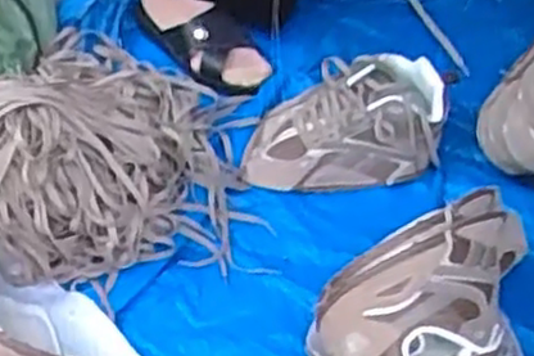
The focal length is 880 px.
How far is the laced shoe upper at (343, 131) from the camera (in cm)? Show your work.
Endpoints: (251, 135), (445, 119)
Actual size ≈ 22.5 cm
Apparent size = sqrt((445 - 251)^2 + (135 - 119)^2) = 195 px
Depth = focal length * actual size / apparent size = 880 * 22.5 / 195 = 101.5 cm
